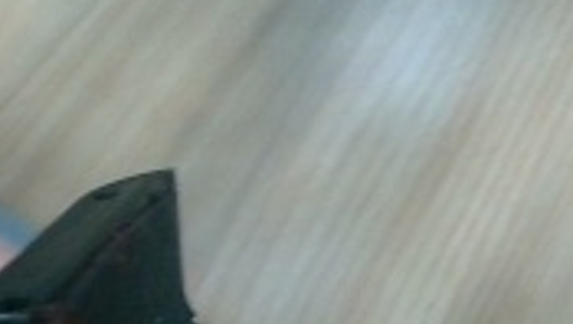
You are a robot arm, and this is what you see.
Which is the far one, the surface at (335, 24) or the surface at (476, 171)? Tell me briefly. The surface at (335, 24) is farther.
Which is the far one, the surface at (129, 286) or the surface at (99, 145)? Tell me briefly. The surface at (99, 145) is farther.
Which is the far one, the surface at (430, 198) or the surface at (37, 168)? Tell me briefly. The surface at (37, 168) is farther.
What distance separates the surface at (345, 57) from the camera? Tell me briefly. I'd estimate 0.233 metres.
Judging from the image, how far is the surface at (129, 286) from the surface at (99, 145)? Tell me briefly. Close to 0.166 metres.
